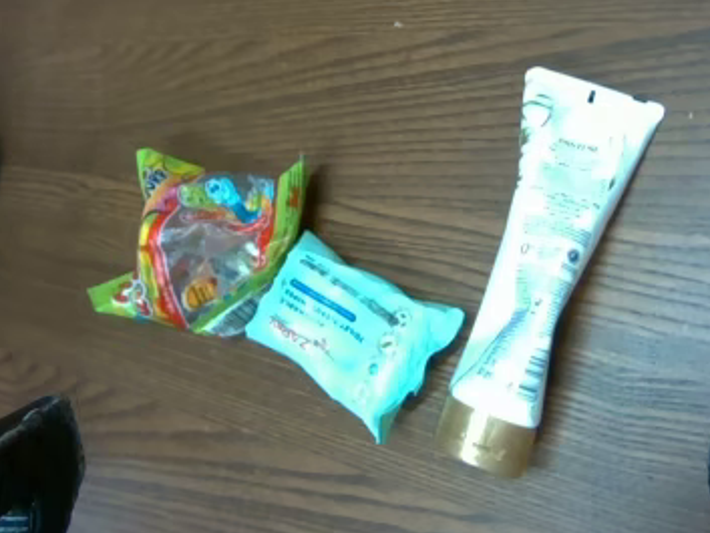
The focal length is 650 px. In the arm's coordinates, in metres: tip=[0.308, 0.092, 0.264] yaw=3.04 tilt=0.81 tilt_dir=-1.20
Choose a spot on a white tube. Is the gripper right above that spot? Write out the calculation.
White tube: at (588, 125)
Where the gripper would land: (623, 391)
Gap right in the image ~ -0.003 m
Gap up in the image ~ 0.134 m
Image right, in the arm's axes = (cos(yaw), sin(yaw)) = (cos(3.04), sin(3.04)) = (-0.995, 0.101)
Image up, in the arm's axes = (-sin(yaw), cos(yaw)) = (-0.101, -0.995)
Move = gap right * image right + gap up * image up = -0.003 * (-0.995, 0.101) + 0.134 * (-0.101, -0.995) = (-0.011, -0.134) m
New position = tip + move = (0.308, 0.092) + (-0.011, -0.134) = (0.297, -0.042) m
Length of the move = sqrt((-0.011)**2 + (-0.134)**2) = 0.134 m
Lined up (within 0.02 m)? 0.134 >= 0.02, so no
